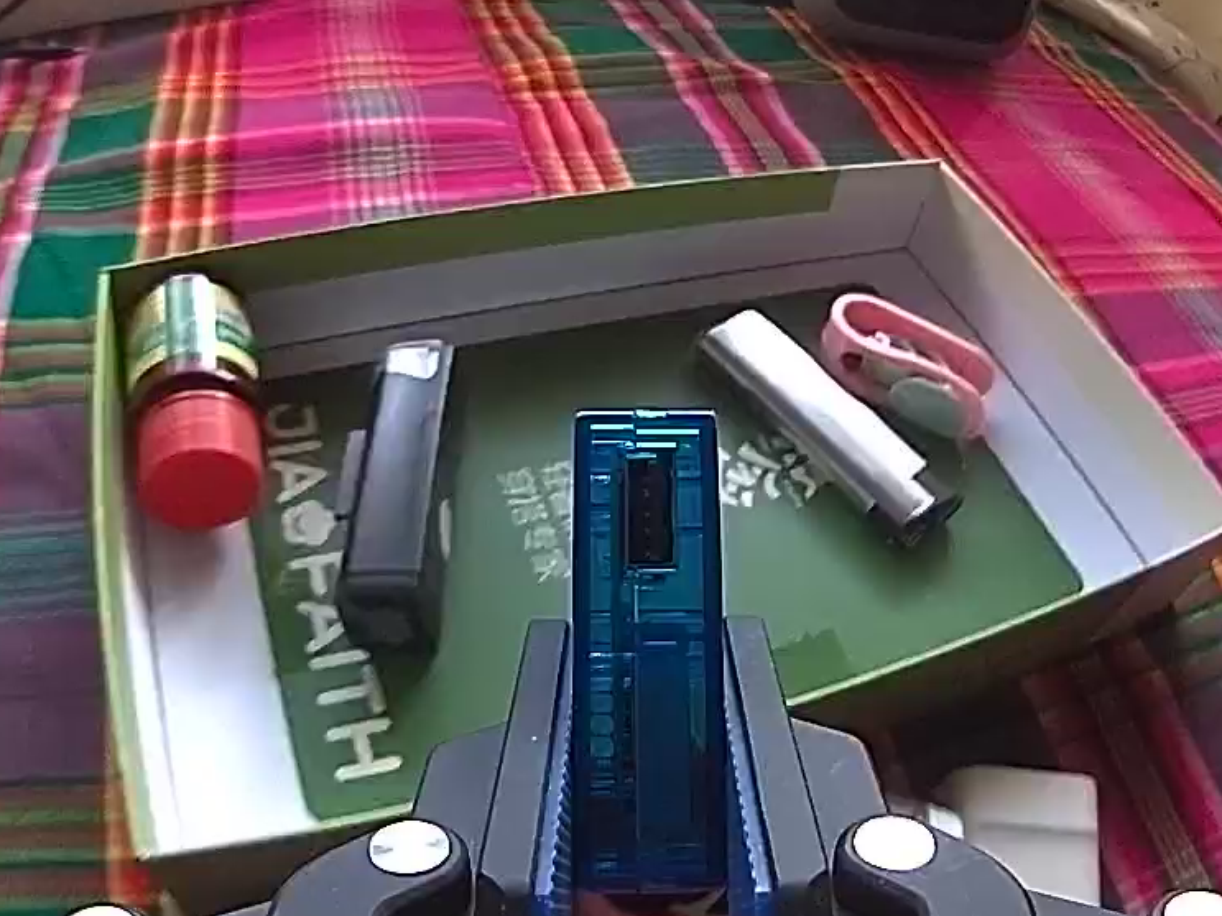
1. Would the white plug need a longer hook than the blue adapter to pull it in to the camera?
Yes
2. If the arm drove the camera straight at either of the blue adapter or the red cap at (194, 407) at the same speed, which would leave more time to stop before impact?
The red cap
3. For the longest reach from an image edge to the pink clip, should the arm enter from the left or right edge?
Left
4. When passing the pink clip over to the blue adapter, does the object travel rightward in the photo?
No
5. To crop the red cap at (194, 407) out of this picture while leaving the blue adapter in, which edge, right or left, should the crop come from?
Left
6. Looking from the camera, should the label 'the white plug is on the right of the silver lighter' be rejected?
No
